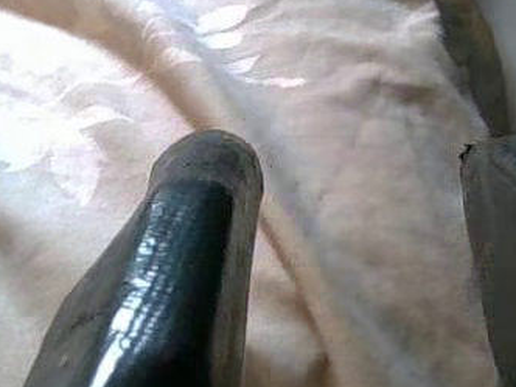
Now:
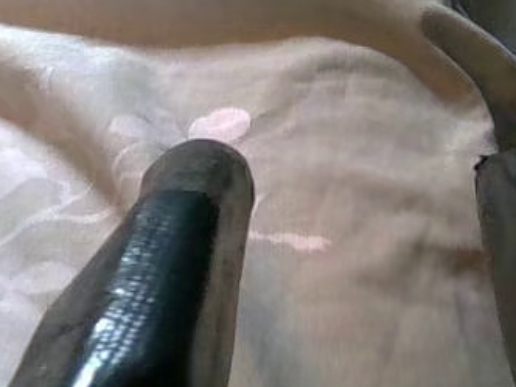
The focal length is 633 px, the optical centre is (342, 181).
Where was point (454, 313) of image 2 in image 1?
[403, 125]
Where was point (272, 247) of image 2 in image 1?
[265, 89]
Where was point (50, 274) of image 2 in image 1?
[95, 113]
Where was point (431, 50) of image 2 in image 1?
out of view
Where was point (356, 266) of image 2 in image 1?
[329, 95]
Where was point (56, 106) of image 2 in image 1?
[93, 6]
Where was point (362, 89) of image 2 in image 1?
out of view
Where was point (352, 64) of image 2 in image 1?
out of view
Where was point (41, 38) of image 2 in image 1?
out of view
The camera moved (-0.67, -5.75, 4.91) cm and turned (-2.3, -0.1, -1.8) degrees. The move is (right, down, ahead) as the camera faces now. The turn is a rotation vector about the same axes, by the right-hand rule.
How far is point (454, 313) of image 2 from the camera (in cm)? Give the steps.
In image 1: (403, 125)
Lens distortion: small
With the camera's turn undone = (403, 125) rotated by (2.3, 0.1, 1.8) degrees = (407, 101)
Parallax in y = 101 - 313 = -212 px
Pixels from centre = 101 - 181 = -80 px
Depth = (focal length * move down - pixels from centre * move ahead) / parallax = (633 * (-5.75) - (-80) * 4.91) / (-212) = (-3639.75 - (-392.8)) / (-212) = -3246.95 / (-212) = 15.3 cm
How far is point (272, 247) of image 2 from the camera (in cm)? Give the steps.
In image 1: (265, 89)
Lens distortion: small
With the camera's turn undone = (265, 89) rotated by (2.3, 0.1, 1.8) degrees = (269, 61)
Parallax in y = 61 - 247 = -186 px
Pixels from centre = 61 - 181 = -120 px
Depth = (focal length * move down - pixels from centre * move ahead) / parallax = (633 * (-5.75) - (-120) * 4.91) / (-186) = (-3639.75 - (-589.2)) / (-186) = -3050.55 / (-186) = 16.4 cm
